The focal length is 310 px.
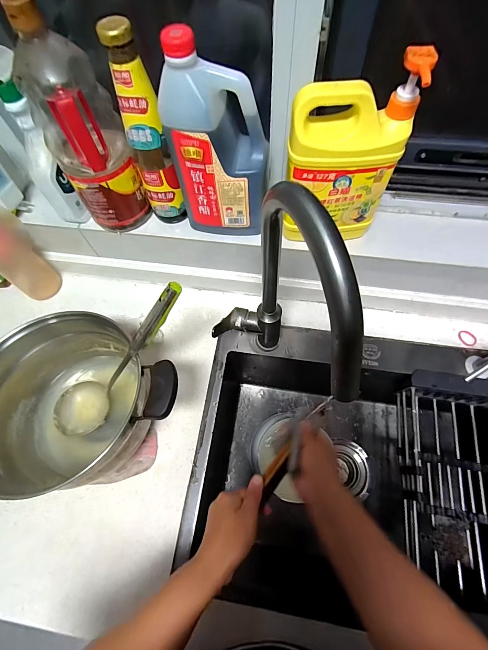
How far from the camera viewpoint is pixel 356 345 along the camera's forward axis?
0.22 meters

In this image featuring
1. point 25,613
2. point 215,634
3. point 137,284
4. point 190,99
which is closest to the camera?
point 190,99

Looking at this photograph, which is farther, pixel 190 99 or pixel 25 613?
pixel 25 613

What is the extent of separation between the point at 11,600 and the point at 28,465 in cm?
19.1

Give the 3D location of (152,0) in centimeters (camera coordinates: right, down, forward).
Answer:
(-12.9, -45.7, 43.2)

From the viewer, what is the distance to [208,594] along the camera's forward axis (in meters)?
0.32

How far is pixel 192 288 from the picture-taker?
2.144ft

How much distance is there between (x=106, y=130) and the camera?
42.5cm

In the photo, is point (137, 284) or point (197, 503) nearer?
point (197, 503)

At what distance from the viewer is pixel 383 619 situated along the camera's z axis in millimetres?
287

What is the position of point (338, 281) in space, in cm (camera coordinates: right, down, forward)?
(6.1, -2.8, 19.9)

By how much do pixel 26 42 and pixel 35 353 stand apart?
40.6cm

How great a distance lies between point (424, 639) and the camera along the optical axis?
267 mm

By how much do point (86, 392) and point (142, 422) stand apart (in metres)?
0.15

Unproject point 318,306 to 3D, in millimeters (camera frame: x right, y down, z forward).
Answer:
(151, -38, 624)

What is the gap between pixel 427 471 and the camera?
1.835ft

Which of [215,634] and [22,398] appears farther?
[22,398]

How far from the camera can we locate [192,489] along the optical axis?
499mm

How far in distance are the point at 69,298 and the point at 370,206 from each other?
603 mm

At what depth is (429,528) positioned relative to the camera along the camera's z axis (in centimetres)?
51.6

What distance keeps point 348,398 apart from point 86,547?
0.49 m

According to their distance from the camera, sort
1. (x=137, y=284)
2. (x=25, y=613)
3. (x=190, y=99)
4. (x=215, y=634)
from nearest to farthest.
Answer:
(x=190, y=99), (x=215, y=634), (x=25, y=613), (x=137, y=284)

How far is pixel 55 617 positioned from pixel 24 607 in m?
0.05
